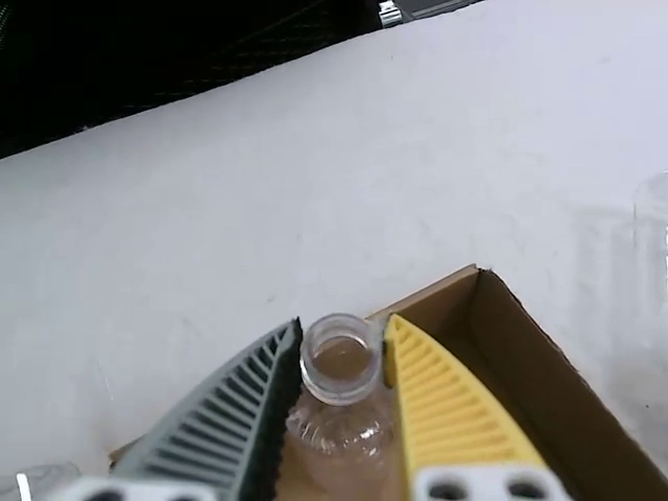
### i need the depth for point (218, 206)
The camera sees point (218, 206) at a depth of 283 mm.

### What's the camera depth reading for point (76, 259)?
Looking through the camera, point (76, 259) is about 268 mm away.

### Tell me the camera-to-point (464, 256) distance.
The depth of point (464, 256) is 256 mm.

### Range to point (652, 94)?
Seen from the camera, point (652, 94) lies at a depth of 316 mm.

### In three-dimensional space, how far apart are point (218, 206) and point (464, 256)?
Measured point to point, point (218, 206) and point (464, 256) are 146 mm apart.

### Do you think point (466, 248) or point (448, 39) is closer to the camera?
Comparing point (466, 248) with point (448, 39), the nearer to the camera is point (466, 248).

